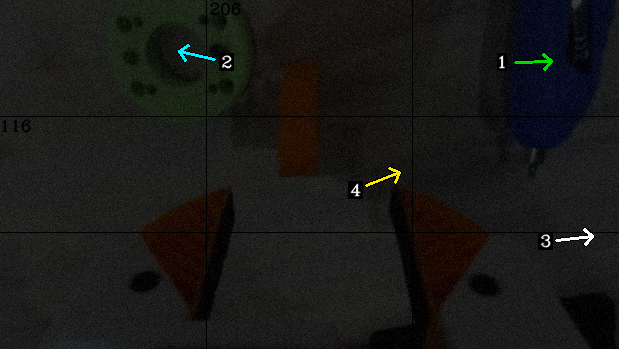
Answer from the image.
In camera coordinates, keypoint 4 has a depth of 295 mm.
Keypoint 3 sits 312 mm from the camera.
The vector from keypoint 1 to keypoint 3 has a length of 170 mm.
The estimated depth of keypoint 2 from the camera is 262 mm.
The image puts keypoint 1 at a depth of 216 mm.
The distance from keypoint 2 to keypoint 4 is 173 mm.
